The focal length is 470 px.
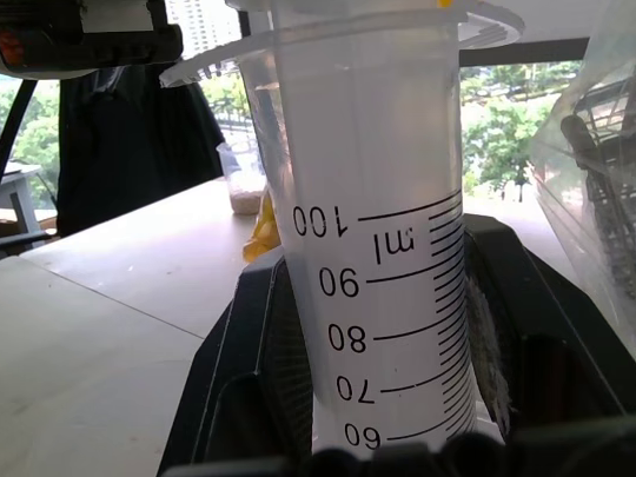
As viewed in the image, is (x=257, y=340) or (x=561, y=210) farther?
(x=561, y=210)

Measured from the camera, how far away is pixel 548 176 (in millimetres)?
298

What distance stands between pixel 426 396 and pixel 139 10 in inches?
4.55

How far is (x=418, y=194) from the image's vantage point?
72 millimetres

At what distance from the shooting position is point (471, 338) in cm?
8.8

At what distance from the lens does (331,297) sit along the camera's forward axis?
0.078 metres

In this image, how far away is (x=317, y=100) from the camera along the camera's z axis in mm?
69

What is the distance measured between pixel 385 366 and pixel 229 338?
2.8 centimetres

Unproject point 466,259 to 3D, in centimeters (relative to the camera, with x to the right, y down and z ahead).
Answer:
(2.7, 0.4, 8.4)

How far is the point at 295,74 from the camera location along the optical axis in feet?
0.225

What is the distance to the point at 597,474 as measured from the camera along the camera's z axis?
0.055 m

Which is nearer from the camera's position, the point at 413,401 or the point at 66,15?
the point at 413,401

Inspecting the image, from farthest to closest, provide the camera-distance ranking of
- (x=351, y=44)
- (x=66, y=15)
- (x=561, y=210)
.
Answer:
(x=561, y=210), (x=66, y=15), (x=351, y=44)

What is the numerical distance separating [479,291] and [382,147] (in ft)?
0.094

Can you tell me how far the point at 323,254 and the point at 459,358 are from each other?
0.108 feet

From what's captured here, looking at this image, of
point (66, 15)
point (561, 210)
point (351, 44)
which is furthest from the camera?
point (561, 210)

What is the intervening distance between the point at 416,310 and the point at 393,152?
2.6cm

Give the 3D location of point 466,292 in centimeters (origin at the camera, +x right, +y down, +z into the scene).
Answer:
(2.7, 1.0, 8.4)

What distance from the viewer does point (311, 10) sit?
2.66 inches

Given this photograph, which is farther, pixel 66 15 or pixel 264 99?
pixel 66 15

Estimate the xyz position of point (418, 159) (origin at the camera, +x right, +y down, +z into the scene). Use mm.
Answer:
(16, -12, 71)

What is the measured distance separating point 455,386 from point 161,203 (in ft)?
2.108

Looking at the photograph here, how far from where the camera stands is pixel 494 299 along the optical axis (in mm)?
69
